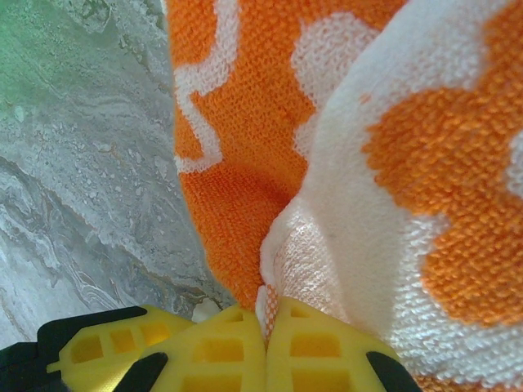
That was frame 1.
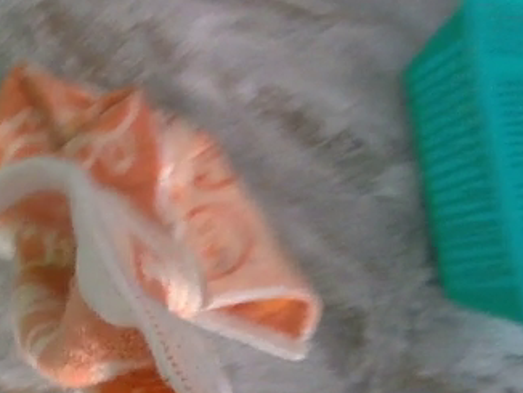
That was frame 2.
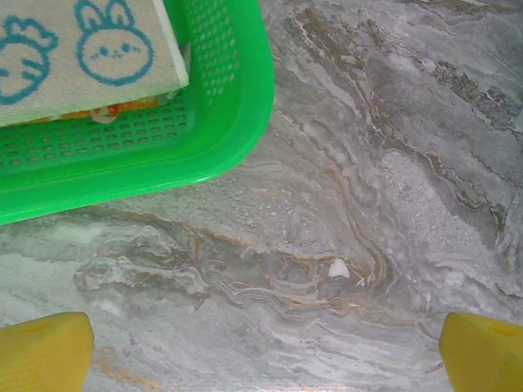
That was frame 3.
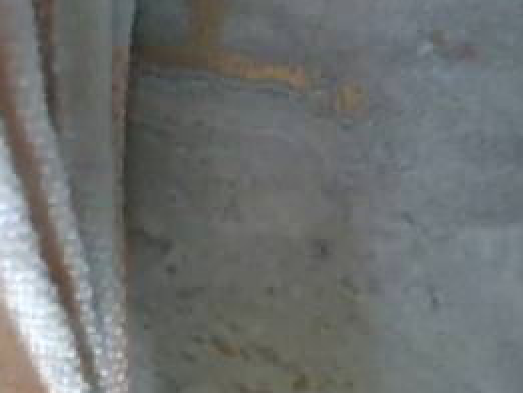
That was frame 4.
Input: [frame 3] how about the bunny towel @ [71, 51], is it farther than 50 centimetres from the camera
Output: no
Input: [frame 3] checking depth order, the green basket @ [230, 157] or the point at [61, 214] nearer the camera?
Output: green basket @ [230, 157]
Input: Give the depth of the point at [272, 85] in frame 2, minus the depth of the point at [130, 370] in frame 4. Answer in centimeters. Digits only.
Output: 36.2
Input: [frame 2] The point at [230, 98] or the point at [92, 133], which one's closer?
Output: point at [92, 133]
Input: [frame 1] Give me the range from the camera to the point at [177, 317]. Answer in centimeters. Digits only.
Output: 14.1
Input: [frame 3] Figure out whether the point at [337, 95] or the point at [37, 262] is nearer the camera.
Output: point at [37, 262]
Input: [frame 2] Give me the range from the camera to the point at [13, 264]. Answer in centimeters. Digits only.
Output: 34.3
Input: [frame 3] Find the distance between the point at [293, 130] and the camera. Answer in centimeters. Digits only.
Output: 32.2
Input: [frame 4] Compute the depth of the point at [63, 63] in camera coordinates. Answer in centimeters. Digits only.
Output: 7.8
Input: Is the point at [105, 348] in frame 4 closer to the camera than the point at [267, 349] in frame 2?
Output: yes
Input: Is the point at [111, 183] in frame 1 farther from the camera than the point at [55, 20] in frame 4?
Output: yes
